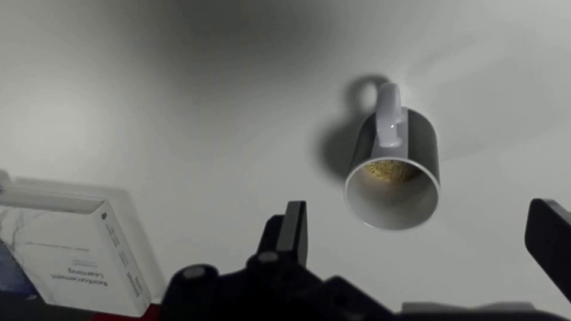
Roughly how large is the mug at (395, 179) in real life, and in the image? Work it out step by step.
Real size ≈ 12.4 cm
Opposite edges: (382, 229), (413, 111)
Apparent size = √((413 - 382)² + (229 - 111)²) = 122 px
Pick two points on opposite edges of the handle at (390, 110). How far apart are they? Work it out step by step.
Real size ≈ 6.0 cm
Opposite edges: (390, 83), (390, 147)
Apparent size = 147 - 83 = 64 px
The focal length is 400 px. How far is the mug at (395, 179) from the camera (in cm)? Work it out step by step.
Depth = focal length · real size / apparent size = 400 · 12.4 / 122 = 40.7 cm
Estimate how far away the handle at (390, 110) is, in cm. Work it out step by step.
Depth = focal length · real size / apparent size = 400 · 6.0 / 64 = 37.5 cm
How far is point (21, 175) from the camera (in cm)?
60.3
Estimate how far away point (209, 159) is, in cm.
51.8
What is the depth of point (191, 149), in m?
0.52
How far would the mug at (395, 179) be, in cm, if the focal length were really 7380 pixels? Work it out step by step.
Depth = focal length · real size / apparent size = 7380 · 12.4 / 122 = 750.1 cm
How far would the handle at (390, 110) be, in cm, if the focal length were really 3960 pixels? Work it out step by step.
Depth = focal length · real size / apparent size = 3960 · 6.0 / 64 = 371.2 cm
